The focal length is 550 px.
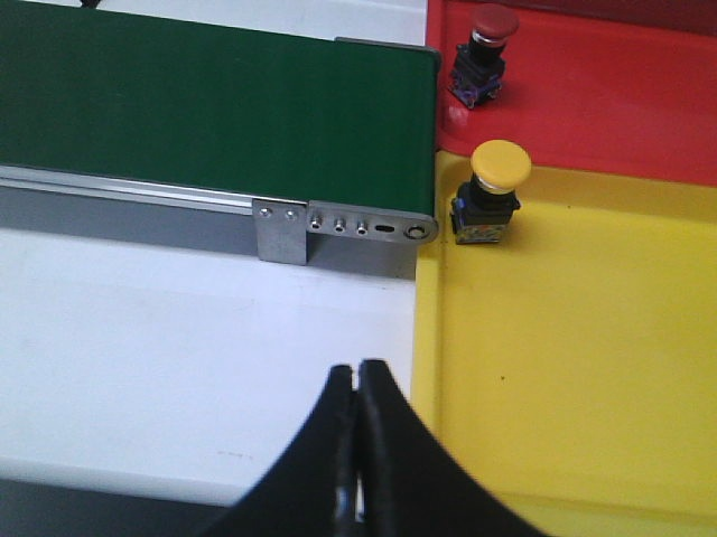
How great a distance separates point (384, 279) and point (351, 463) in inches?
12.12

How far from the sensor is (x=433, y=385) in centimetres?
32.7

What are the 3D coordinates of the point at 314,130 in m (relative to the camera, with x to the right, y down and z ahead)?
(-0.027, -0.082, 0.362)

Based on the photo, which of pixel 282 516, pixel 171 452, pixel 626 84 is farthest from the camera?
pixel 626 84

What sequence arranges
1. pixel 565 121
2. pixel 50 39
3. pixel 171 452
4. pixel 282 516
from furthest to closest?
1. pixel 565 121
2. pixel 50 39
3. pixel 171 452
4. pixel 282 516

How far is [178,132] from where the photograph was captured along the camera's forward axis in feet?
1.151

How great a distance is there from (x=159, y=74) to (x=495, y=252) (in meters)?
0.266

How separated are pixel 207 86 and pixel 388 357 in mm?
218

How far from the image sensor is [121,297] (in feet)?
1.199

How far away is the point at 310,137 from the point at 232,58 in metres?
0.090

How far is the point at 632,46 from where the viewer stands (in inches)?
21.35

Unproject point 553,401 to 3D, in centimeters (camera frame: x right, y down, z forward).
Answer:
(12.4, 9.0, 34.5)

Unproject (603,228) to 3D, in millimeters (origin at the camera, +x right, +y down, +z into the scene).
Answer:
(188, -20, 421)

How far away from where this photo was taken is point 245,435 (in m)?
0.323

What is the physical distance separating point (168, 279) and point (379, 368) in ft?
0.973

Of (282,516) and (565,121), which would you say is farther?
(565,121)

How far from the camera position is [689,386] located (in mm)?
355

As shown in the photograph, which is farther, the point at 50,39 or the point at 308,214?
the point at 50,39

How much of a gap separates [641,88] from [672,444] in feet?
1.069

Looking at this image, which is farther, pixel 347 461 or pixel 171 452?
pixel 171 452

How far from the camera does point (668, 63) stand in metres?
0.532

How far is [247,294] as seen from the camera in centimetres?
37.4

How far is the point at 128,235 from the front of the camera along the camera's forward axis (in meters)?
0.391
